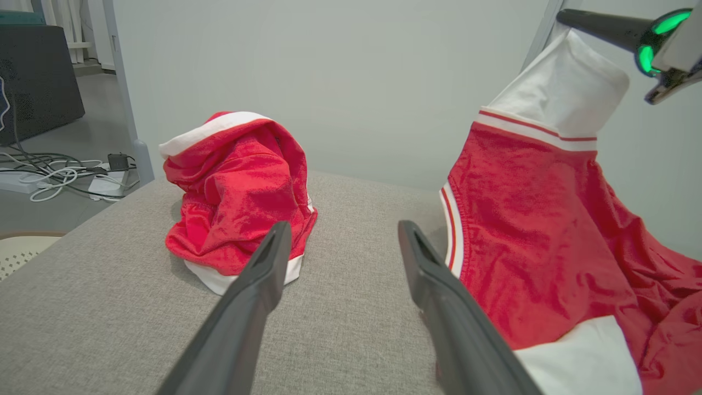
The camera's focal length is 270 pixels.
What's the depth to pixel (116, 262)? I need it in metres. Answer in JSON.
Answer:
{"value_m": 0.236}
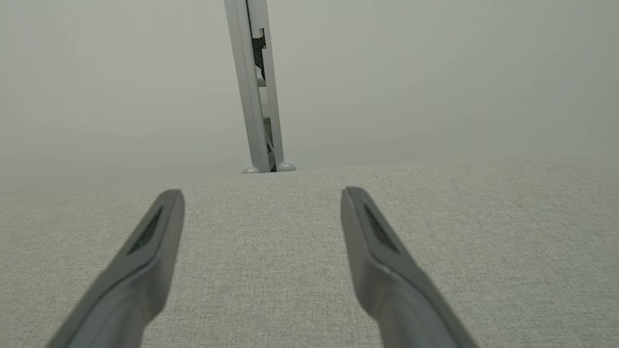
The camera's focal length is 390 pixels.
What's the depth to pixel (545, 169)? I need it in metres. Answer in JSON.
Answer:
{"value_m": 0.453}
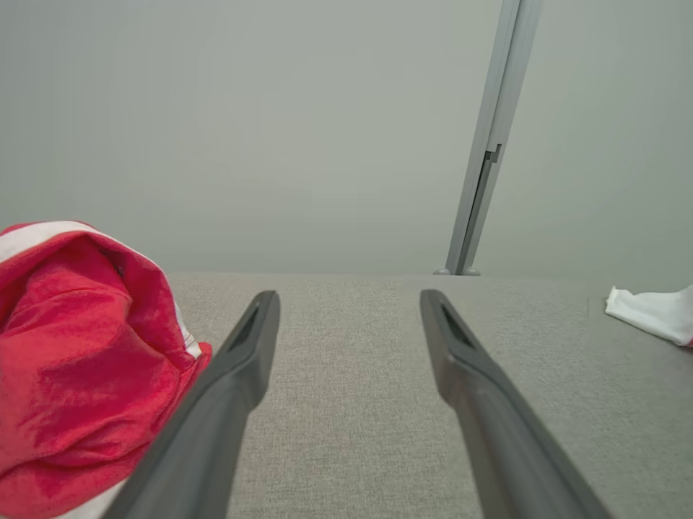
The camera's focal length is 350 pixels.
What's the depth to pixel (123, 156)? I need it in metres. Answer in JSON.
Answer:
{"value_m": 0.610}
